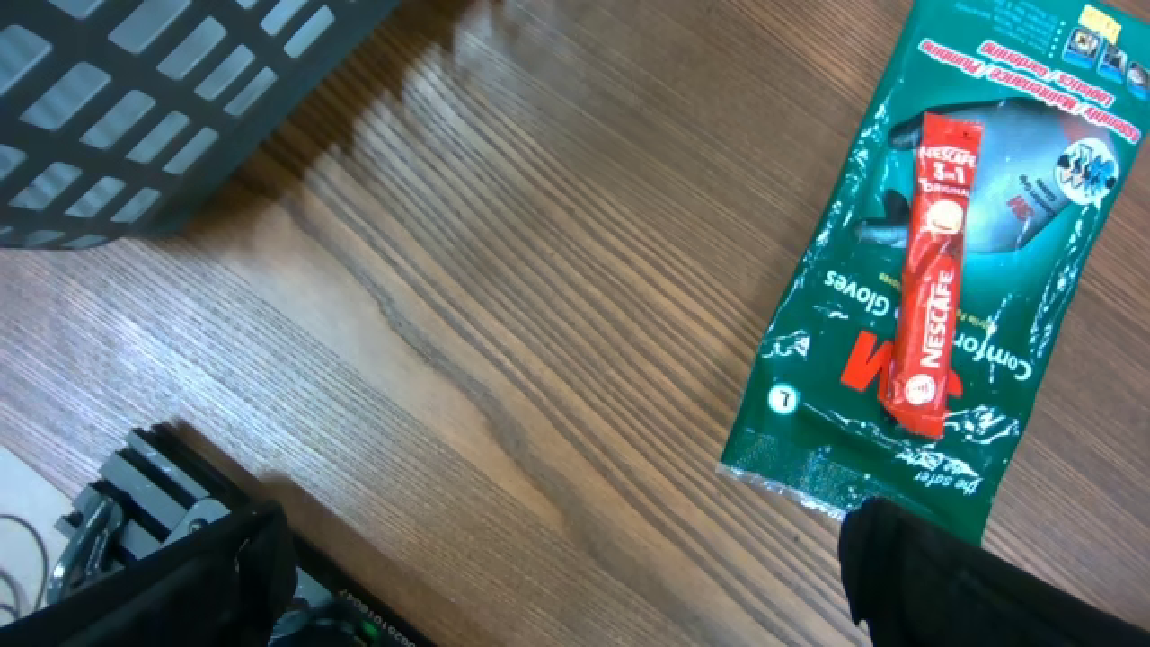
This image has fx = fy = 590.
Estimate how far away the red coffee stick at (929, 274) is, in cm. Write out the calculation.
True size ≈ 15.6 cm
Endpoints: (910, 429), (950, 119)
Size in the image = sqrt((950 - 910)^2 + (429 - 119)^2) = 313 px
Distance = focal length * true size / size in the image = 590 * 15.6 / 313 = 29.4 cm
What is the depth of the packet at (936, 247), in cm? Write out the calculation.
True size ≈ 12.7 cm
Endpoints: (829, 204), (1069, 301)
Size in the image = sqrt((1069 - 829)^2 + (301 - 204)^2) = 259 px
Distance = focal length * true size / size in the image = 590 * 12.7 / 259 = 28.9 cm
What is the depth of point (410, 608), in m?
0.30
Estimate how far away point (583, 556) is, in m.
0.30
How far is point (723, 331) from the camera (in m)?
0.30
